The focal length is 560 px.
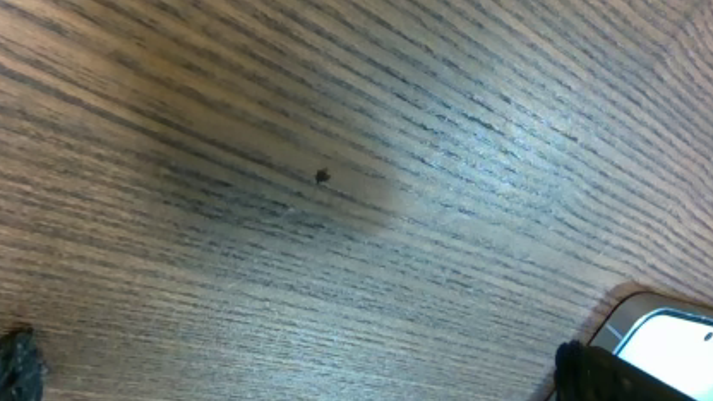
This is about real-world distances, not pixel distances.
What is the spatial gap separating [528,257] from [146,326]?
0.087m

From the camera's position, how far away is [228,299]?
0.350 ft

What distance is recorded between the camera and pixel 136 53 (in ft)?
0.255

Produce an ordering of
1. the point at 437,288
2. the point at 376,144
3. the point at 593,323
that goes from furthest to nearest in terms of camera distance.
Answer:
1. the point at 593,323
2. the point at 437,288
3. the point at 376,144

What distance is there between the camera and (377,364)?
134 millimetres

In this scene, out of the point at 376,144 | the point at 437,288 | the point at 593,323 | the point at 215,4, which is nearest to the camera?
the point at 215,4

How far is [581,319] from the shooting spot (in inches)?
6.26

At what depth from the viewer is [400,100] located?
0.328ft

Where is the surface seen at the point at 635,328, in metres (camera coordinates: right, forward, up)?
(0.075, 0.158, -0.034)

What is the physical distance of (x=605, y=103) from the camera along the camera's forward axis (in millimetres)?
121

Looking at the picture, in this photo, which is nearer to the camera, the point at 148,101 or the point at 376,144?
the point at 148,101

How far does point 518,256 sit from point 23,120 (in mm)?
107

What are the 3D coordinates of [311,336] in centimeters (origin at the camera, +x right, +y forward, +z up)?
(-1.0, 12.0, -2.9)

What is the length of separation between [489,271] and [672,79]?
58 millimetres

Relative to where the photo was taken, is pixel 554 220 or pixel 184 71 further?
pixel 554 220

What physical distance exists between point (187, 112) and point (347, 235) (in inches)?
1.61

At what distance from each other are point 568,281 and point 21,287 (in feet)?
0.407

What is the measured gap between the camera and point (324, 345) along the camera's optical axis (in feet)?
0.404

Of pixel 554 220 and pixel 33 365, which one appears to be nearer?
pixel 33 365

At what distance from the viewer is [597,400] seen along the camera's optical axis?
93 mm

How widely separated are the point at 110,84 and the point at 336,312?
66mm

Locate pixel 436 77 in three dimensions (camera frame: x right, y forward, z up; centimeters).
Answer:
(1.4, 10.1, 2.2)

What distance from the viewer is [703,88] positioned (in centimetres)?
13.2
